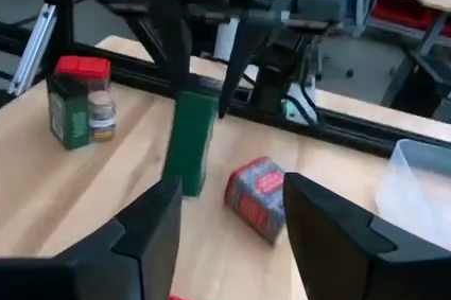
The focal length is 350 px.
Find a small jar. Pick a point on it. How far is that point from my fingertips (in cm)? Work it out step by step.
Where the fingertips would meet: pixel (231, 187), depth: about 10.9 cm
Small jar: pixel (101, 101), depth: about 43.3 cm
Ahead = object depth - fingertip depth = 43.3 - 10.9 = 32.4 cm
Right of the fingertips: about -13.2 cm
Down from the fingertips: about -5.3 cm
Total distance = sqrt(ahead^2 + right^2 + down^2) = sqrt(32.4^2 + (-13.2)^2 + (-5.3)^2) = 35.4 cm
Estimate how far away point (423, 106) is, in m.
1.970
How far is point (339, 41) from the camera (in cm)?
386.7
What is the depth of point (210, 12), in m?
0.260
